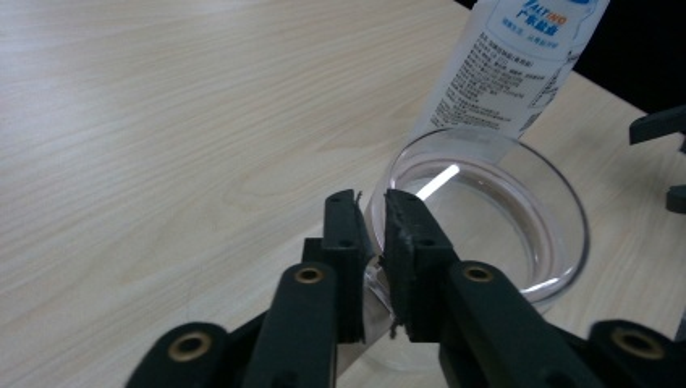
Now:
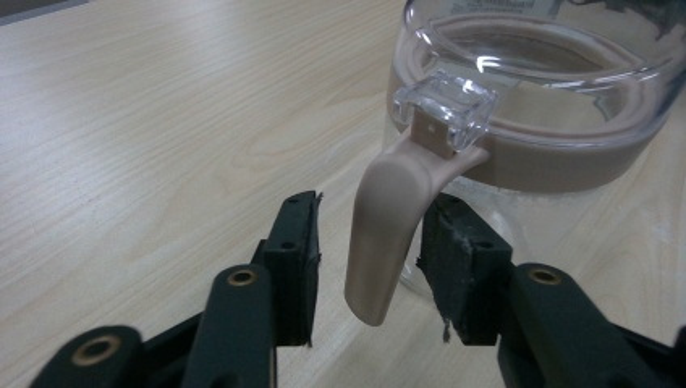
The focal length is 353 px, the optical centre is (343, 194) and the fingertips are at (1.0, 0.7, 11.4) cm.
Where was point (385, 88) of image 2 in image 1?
[376, 140]
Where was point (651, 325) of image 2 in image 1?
out of view
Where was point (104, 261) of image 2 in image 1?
[98, 280]
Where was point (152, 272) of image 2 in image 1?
[141, 298]
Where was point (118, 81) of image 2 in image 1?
[126, 82]
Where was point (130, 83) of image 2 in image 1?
[137, 86]
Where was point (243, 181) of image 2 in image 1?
[231, 220]
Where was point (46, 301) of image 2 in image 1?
[43, 312]
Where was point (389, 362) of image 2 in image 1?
out of view
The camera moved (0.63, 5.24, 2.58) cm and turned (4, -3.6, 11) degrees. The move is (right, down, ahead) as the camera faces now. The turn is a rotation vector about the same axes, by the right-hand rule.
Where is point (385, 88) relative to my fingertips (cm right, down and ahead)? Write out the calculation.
Match in image 1: (376, 140)
Lens distortion: small
Corrected for the turn = (376, 140) rotated by (-4, 3.6, -11) degrees = (389, 157)
Shift in y = 157 - 88 = 69 px
Pixels from centre = 157 - 194 = -37 px
Depth = (focal length × move down - pixels from centre × move ahead) / shift = (353 × 5.24 - (-37) × 2.58) / 69 = (1849.72 - (-95.46)) / 69 = 1945.18 / 69 = 28.2 cm
Right of the camera = (x - centre x) × depth / focal length = (385 - 343) × 28.2 / 353 = 3.4 cm
Down from the camera = (y - centre y) × depth / focal length = (88 - 194) × 28.2 / 353 = -8.5 cm
Offset = (right, down, depth) - fingertips = (3.4, -8.5, 28.2) - (1.0, 0.7, 11.4) = (2.4, -9.2, 16.8) cm
If I closed now, would that point be between the fingertips? no
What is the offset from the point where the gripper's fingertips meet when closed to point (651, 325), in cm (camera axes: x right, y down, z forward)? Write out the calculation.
Match in image 1: out of view, so can't triangulate
Depth ≈ 14.9 cm
Right of the camera ≈ 13.2 cm
Down from the camera ≈ 5.6 cm
Offset = (right, down, depth) - fingertips = (13.2, 5.6, 14.9) - (1.0, 0.7, 11.4) = (12.2, 4.9, 3.5) cm
If I closed now, would that point be between the fingertips? no
